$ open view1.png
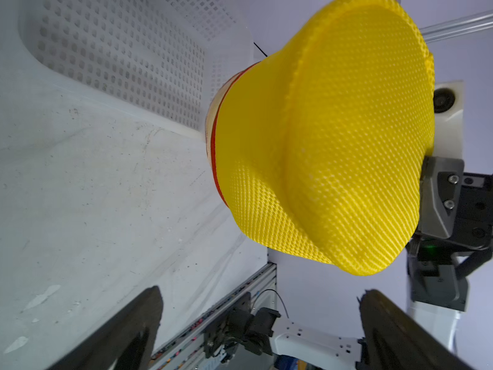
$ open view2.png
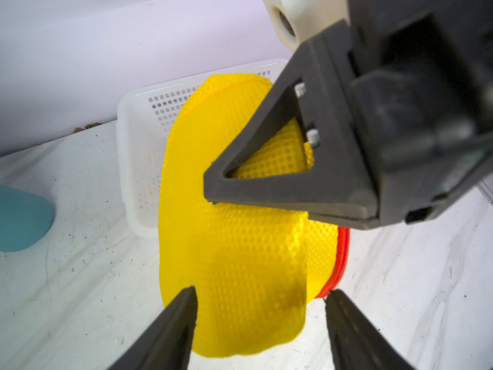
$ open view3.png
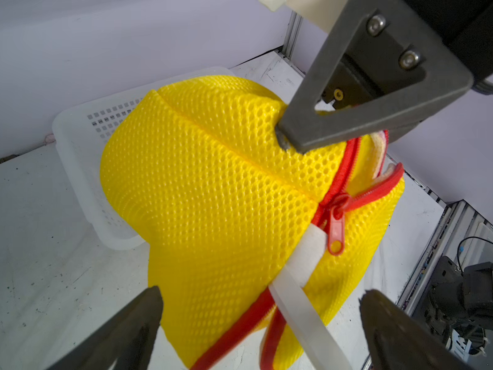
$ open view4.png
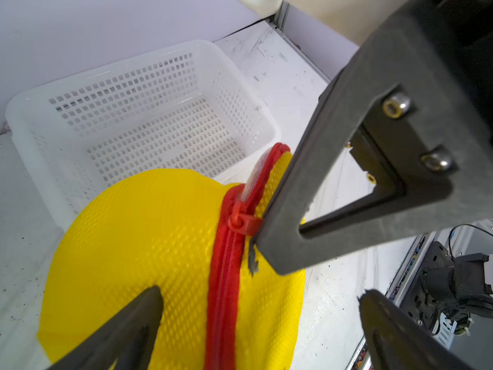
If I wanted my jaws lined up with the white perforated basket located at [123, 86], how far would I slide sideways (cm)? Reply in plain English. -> 25.8 centimeters left to line up with the white perforated basket located at [123, 86].
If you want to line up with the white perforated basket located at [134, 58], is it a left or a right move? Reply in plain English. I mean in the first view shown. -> From what I can see, left.
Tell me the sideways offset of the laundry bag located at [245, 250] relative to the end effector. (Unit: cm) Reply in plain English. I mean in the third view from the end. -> 1.0 centimeters left to line up with the laundry bag located at [245, 250].
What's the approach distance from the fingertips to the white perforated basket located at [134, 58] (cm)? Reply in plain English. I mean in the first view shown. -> I'd say 32.5 centimeters.
